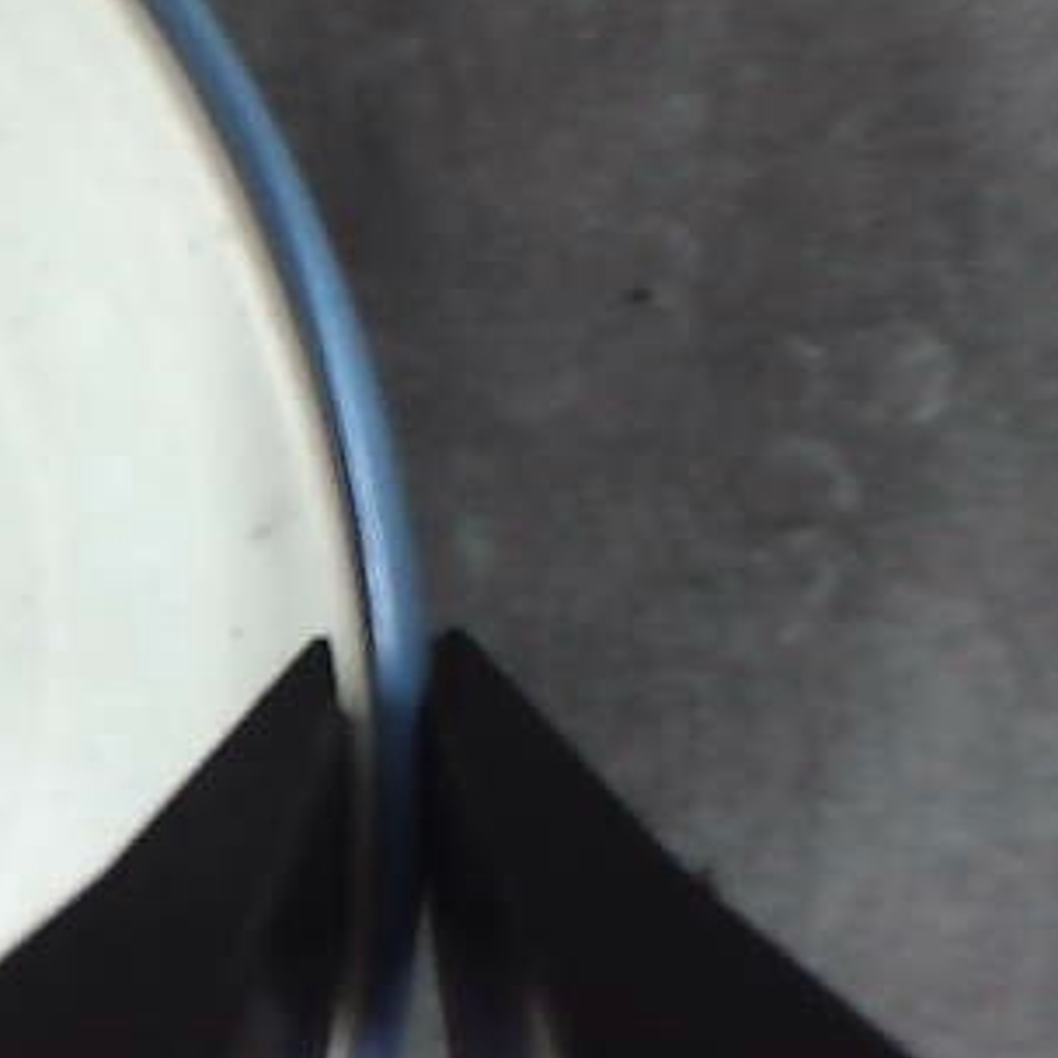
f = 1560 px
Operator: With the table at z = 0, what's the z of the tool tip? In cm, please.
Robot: 10.6 cm
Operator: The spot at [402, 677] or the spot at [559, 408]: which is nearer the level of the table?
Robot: the spot at [559, 408]
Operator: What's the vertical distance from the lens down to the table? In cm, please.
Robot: 22.6 cm
